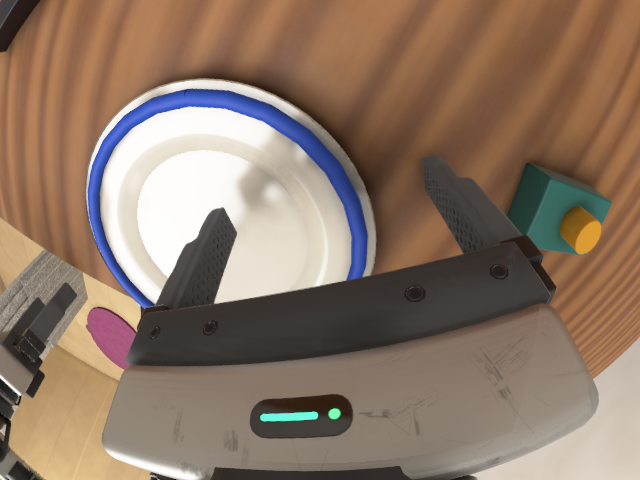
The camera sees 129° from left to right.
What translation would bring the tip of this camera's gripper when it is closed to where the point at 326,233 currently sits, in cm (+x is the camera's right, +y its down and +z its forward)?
(0.2, 2.0, 2.2)

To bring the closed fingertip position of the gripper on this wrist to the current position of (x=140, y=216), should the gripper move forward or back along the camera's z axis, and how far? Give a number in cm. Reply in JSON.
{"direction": "forward", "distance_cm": 3.2}

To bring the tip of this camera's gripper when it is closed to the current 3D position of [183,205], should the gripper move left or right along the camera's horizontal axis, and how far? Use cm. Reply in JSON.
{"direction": "left", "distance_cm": 9.4}

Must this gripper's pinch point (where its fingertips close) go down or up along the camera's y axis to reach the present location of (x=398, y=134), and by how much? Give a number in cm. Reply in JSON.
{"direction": "up", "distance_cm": 3.7}

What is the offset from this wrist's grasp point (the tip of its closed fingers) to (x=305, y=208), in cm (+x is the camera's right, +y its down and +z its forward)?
(-1.0, 0.5, 1.8)

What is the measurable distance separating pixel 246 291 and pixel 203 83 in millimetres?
155

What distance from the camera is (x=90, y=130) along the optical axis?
149 mm

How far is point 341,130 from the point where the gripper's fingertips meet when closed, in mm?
40

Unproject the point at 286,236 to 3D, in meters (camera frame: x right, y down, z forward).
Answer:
(-0.022, -0.002, 0.187)

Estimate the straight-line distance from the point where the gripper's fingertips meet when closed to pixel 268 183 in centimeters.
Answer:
3.8

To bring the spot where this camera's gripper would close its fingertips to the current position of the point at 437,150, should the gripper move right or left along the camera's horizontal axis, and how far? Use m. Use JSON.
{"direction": "right", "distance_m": 0.069}

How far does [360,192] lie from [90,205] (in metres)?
0.188

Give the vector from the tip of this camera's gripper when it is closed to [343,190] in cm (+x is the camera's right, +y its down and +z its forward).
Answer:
(1.1, -0.3, -0.4)

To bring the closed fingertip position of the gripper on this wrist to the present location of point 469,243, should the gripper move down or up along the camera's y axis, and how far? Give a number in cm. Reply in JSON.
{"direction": "down", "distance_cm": 2.5}

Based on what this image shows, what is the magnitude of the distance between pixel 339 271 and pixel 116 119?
0.574ft

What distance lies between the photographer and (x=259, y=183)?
167mm

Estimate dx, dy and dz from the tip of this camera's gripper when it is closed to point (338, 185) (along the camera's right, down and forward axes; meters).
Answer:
(0.008, -0.005, -0.005)

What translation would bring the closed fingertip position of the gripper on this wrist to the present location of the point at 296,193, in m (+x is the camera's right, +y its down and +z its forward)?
(-0.015, -0.004, 0.013)

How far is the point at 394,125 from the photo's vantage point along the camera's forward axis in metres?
0.148

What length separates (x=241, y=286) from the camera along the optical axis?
0.215 m
